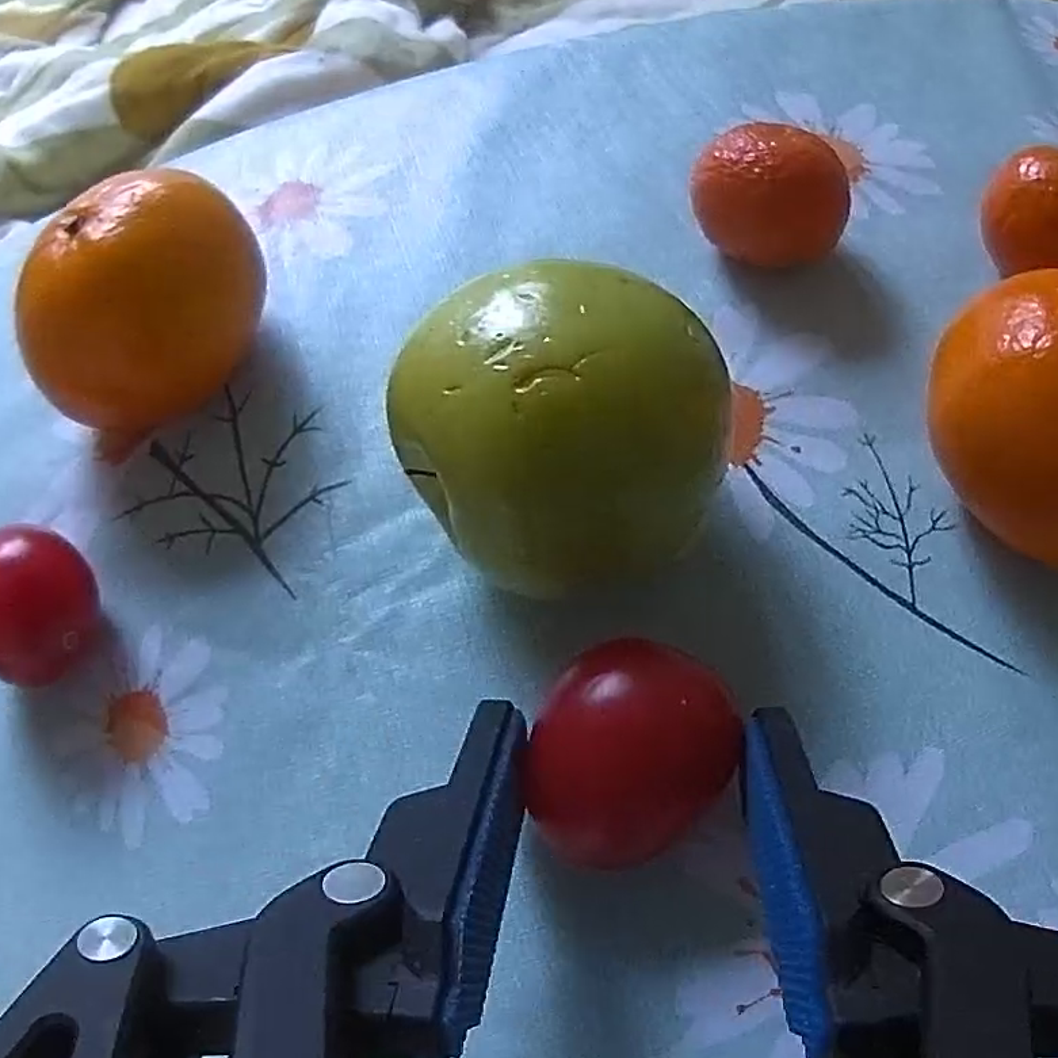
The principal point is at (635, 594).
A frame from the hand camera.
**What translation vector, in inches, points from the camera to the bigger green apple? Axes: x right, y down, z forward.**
(-0.4, -0.4, 4.4)

